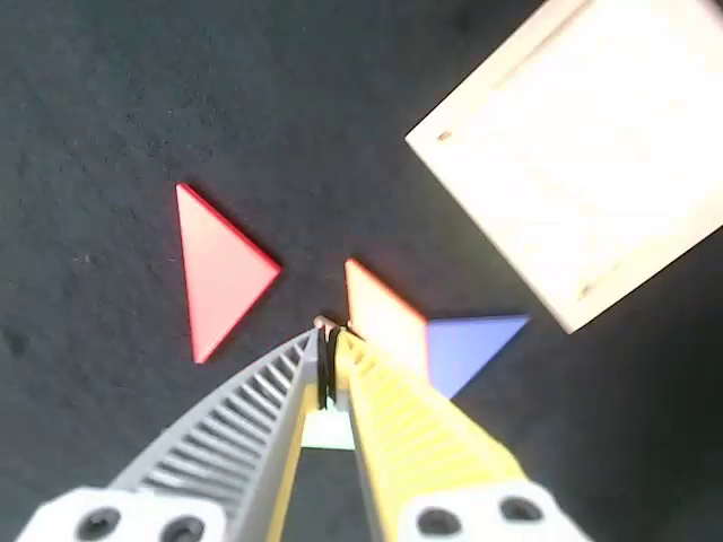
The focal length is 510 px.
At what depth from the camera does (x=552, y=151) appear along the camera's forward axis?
23.1 centimetres

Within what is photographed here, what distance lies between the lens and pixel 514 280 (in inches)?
9.60

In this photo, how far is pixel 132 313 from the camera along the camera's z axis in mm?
276

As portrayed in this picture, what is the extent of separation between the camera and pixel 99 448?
29.5cm

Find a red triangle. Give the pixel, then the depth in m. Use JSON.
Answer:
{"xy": [221, 272], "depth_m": 0.262}

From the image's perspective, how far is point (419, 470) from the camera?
3.47 inches

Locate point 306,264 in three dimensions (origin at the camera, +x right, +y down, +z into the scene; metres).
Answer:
(-0.021, 0.000, 0.257)

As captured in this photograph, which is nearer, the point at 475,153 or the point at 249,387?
the point at 249,387

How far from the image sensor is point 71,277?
279 mm

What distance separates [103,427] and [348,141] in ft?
0.689

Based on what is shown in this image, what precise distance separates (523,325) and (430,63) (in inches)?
5.09

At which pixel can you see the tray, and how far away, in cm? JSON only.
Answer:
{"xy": [576, 159], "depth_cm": 22.9}

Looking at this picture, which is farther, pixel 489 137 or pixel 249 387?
pixel 489 137

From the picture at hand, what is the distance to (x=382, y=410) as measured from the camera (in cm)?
10.5

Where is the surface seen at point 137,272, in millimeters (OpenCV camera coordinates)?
(-112, 4, 272)

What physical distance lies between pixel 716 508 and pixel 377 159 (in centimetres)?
23.8

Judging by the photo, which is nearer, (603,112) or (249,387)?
(249,387)

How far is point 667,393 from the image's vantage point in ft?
0.798

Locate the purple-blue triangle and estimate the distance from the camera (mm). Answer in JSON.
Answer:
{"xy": [469, 346], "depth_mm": 246}

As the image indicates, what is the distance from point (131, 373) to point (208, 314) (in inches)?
2.35
